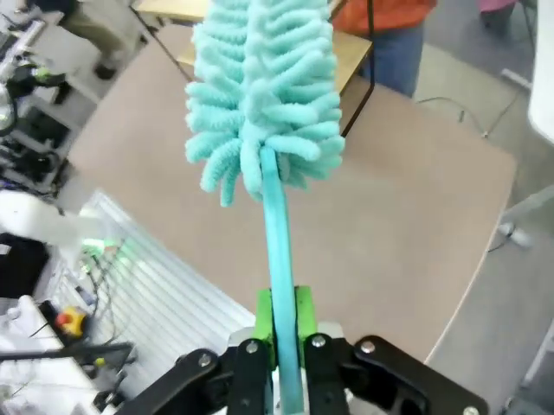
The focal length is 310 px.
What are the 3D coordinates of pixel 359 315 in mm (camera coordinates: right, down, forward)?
(161, 201, 579)

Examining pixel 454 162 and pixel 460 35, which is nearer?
pixel 454 162

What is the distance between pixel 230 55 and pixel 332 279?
0.54 meters

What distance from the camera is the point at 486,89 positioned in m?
1.42

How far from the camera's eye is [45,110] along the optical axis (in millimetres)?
1714

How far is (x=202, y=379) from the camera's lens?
8.7cm

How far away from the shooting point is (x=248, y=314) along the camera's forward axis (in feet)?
2.52

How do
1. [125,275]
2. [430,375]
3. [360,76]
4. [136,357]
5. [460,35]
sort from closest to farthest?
[430,375] < [360,76] < [136,357] < [125,275] < [460,35]

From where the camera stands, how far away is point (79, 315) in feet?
2.76

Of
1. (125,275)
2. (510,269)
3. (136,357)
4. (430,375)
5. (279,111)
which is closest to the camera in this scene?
(430,375)

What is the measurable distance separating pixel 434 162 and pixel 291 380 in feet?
2.04

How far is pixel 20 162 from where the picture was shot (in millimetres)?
1972

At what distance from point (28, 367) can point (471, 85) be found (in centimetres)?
248.3

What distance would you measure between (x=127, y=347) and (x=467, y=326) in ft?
4.52

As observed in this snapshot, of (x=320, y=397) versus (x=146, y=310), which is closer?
(x=320, y=397)

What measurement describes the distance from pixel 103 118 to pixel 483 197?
3.611ft

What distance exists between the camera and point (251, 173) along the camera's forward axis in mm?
126

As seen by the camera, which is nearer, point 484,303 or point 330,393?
point 330,393

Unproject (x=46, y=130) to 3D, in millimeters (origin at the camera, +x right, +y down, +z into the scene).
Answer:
(-1948, -687, 2062)

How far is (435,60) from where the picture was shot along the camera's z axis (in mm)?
1533

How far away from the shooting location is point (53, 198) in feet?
6.81

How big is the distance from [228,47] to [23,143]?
2.35 meters

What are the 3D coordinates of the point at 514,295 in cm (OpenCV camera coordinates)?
(114.0, 39.8, 116.6)
